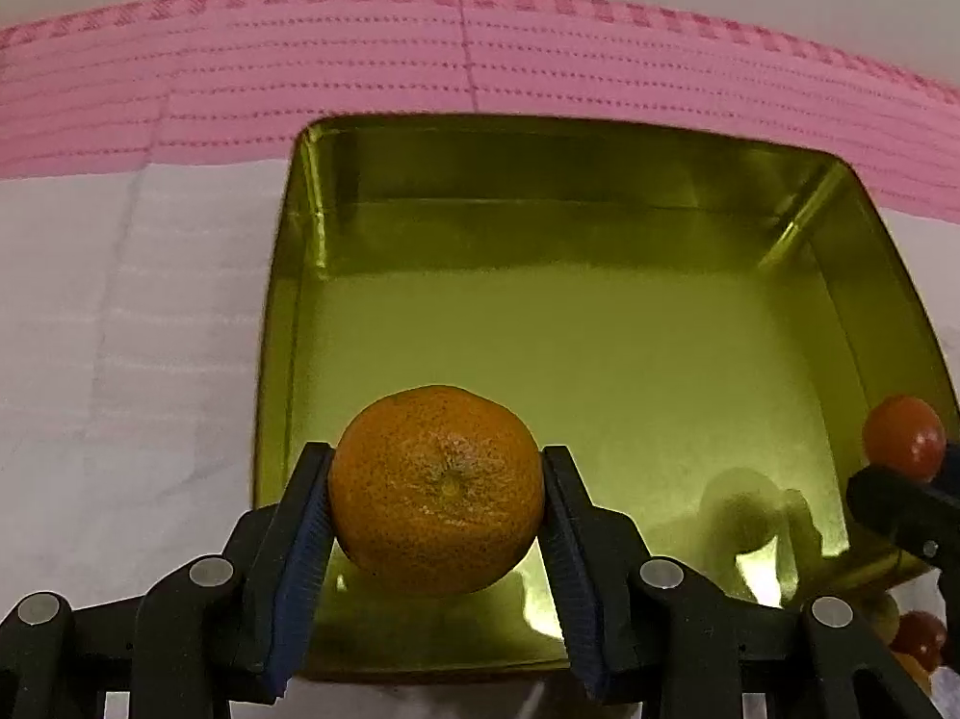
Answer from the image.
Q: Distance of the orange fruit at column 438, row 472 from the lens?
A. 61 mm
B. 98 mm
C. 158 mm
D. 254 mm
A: B
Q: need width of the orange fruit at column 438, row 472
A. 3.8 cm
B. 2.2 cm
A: A
